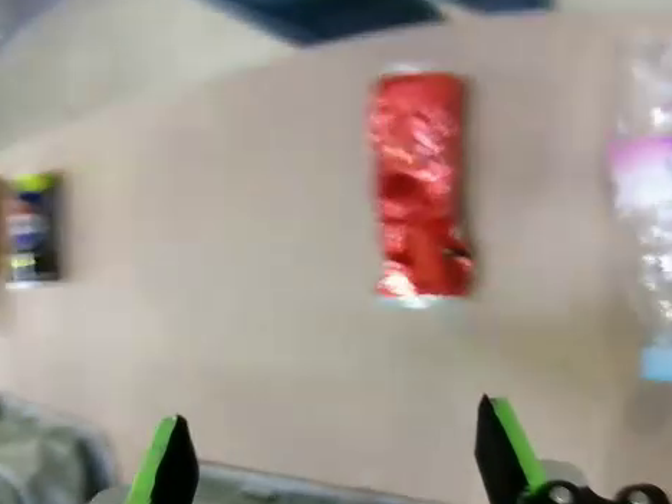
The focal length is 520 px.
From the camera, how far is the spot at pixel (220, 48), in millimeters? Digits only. 1375
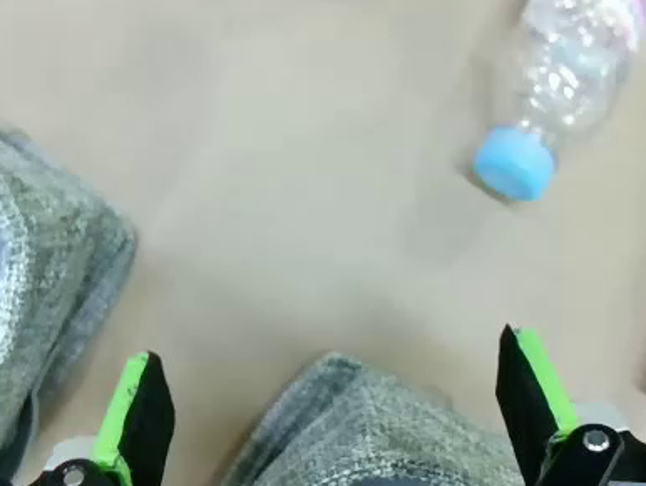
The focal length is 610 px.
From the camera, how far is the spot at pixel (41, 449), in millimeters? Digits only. 233
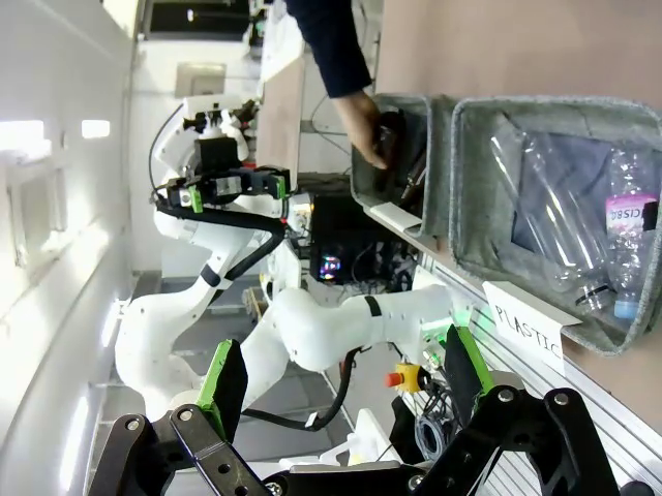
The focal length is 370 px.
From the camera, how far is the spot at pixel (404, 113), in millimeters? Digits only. 724
